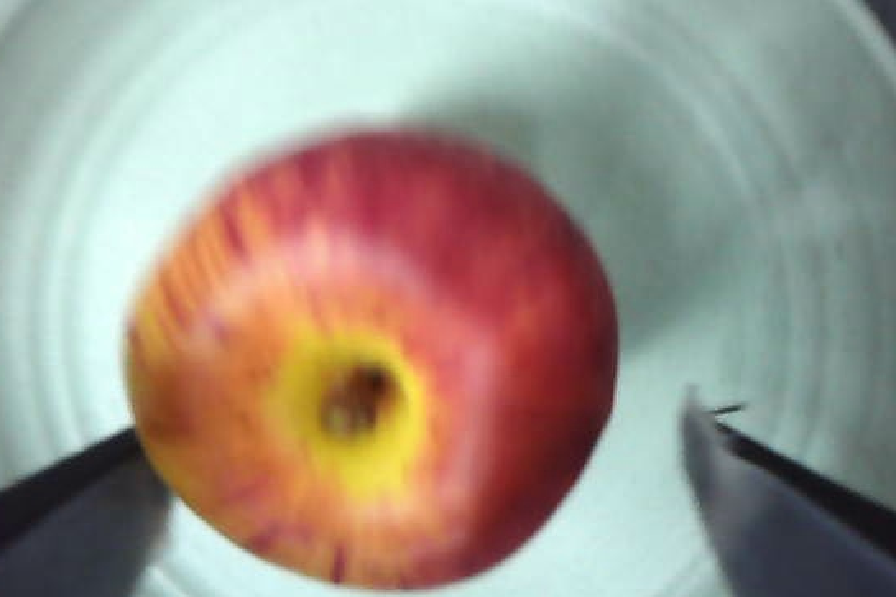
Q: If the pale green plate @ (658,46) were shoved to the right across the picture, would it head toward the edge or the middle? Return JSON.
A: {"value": "the edge"}
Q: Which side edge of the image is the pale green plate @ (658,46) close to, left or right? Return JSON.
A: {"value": "right"}
